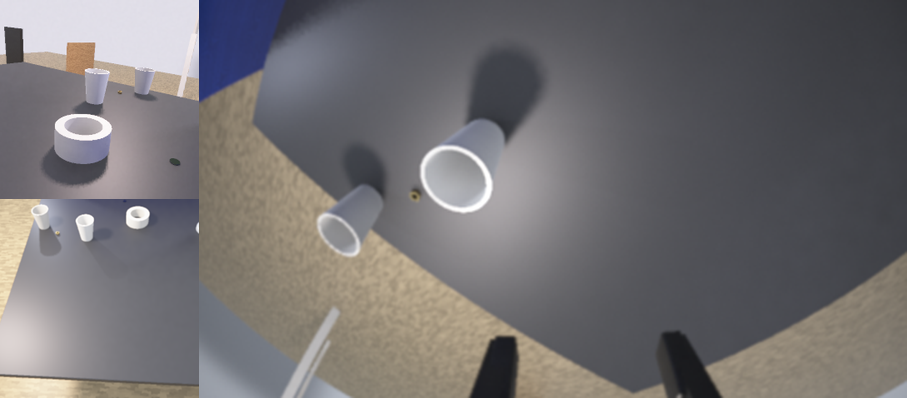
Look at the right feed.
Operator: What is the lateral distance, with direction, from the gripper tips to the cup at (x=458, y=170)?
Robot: 13.1 centimeters left
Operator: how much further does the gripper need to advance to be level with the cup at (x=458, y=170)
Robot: approx. 31.5 centimeters
